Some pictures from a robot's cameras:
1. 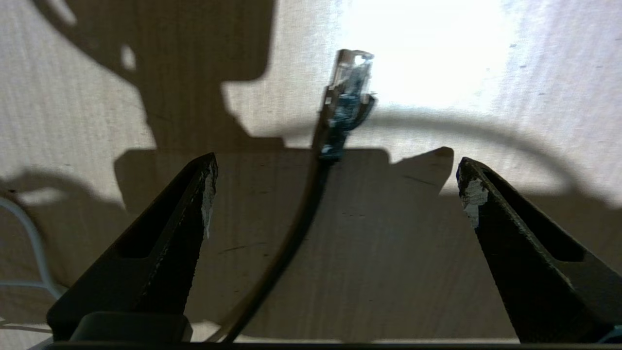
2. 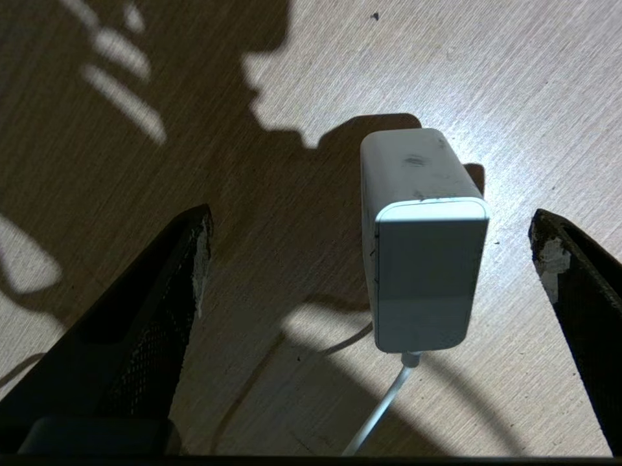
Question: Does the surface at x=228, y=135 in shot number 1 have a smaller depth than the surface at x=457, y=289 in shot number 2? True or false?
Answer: false

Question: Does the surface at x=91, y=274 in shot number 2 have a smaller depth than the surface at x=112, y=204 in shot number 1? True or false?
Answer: false

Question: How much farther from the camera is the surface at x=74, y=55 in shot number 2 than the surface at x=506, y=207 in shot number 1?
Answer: 6.1 centimeters

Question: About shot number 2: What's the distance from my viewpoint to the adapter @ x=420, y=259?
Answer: ~10.8 centimeters

